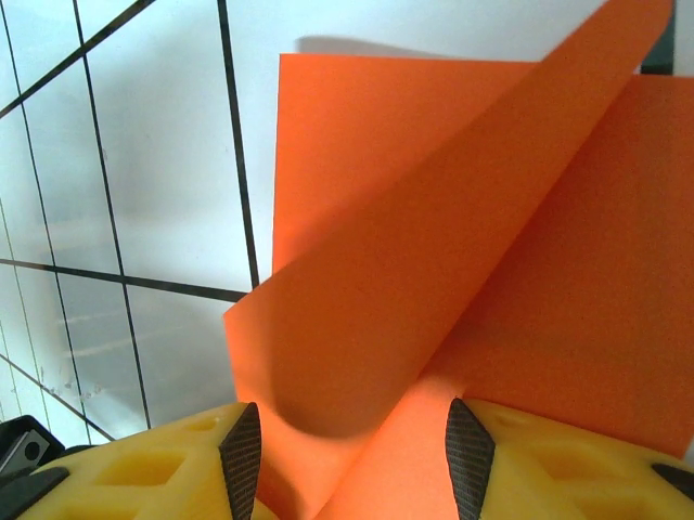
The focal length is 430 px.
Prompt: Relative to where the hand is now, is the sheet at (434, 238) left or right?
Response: Right

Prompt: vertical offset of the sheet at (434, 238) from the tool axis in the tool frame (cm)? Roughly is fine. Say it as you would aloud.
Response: Four centimetres up

